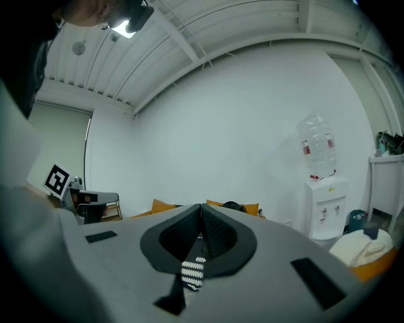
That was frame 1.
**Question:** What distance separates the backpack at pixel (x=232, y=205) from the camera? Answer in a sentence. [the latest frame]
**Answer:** The backpack at pixel (x=232, y=205) sits about 0.717 m away.

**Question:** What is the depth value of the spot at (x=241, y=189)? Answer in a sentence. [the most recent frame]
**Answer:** The depth is 0.911 m.

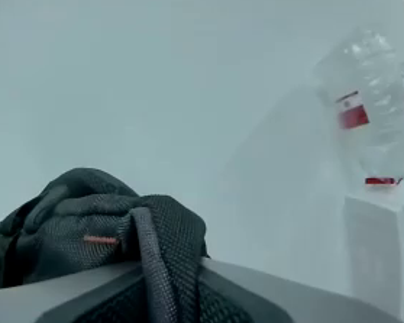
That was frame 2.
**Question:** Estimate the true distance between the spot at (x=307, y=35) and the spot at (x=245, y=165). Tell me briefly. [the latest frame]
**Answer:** Best guess: 0.658 m.

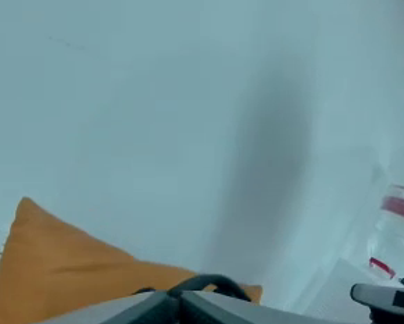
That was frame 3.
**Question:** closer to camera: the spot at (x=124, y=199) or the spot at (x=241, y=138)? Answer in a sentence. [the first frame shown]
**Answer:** It's the spot at (x=241, y=138).

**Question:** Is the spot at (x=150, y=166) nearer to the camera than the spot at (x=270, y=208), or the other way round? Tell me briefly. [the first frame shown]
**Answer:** Looks like the spot at (x=270, y=208).

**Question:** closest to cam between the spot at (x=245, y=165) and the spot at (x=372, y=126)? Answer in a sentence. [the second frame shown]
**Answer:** The spot at (x=372, y=126) is the nearer one.

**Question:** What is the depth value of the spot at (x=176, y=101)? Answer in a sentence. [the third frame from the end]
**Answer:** Its depth is about 1.444 m.

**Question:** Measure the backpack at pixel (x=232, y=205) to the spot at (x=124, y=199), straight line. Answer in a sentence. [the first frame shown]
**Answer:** I'd say 2.038 m.

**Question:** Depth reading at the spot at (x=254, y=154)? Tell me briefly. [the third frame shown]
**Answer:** Depth: 0.502 m.

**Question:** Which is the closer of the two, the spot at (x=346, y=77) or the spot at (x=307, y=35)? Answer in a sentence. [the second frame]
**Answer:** I'd say the spot at (x=346, y=77).

